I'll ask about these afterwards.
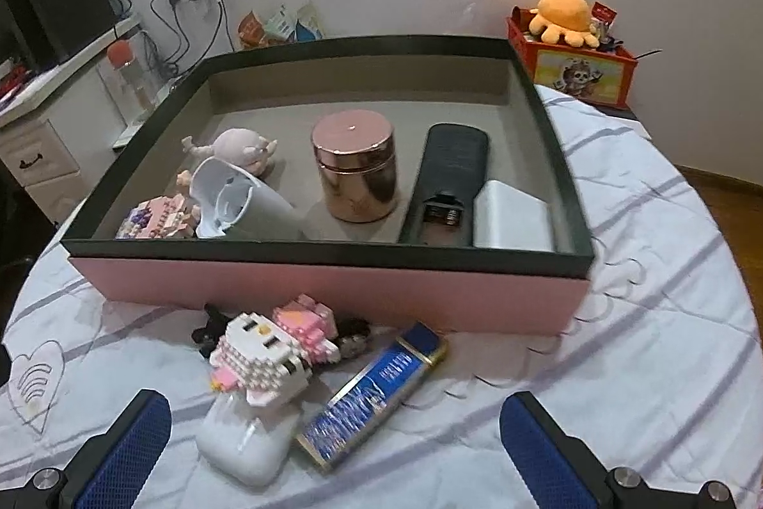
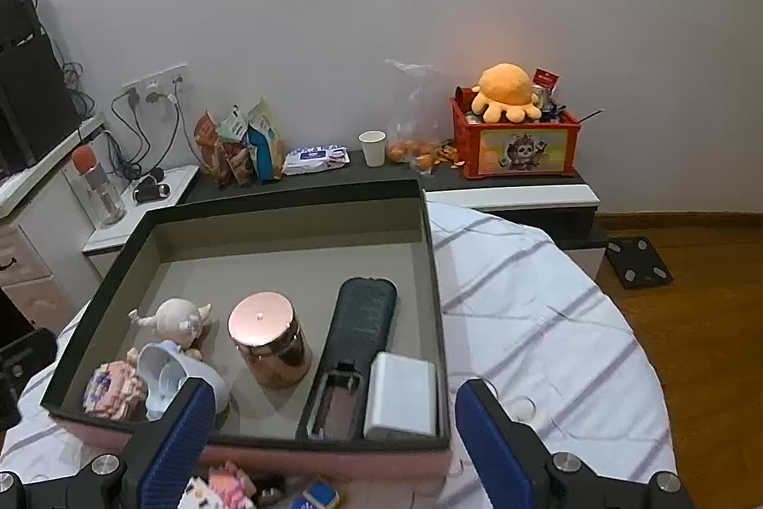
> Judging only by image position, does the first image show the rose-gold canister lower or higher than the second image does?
higher
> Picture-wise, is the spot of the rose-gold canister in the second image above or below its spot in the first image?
below
